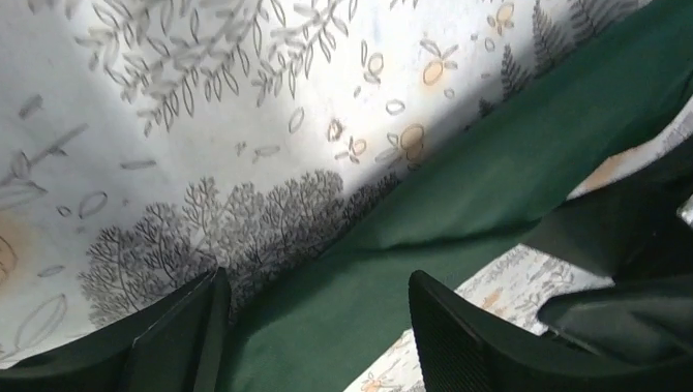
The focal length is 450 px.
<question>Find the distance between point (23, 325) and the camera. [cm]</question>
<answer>11.3 centimeters</answer>
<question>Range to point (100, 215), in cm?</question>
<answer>11.0 centimeters</answer>
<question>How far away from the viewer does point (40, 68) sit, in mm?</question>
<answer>87 millimeters</answer>
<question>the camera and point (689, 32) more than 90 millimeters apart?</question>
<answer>Yes</answer>
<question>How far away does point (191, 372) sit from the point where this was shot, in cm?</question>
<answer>10.8 centimeters</answer>
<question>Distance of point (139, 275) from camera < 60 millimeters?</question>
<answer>No</answer>
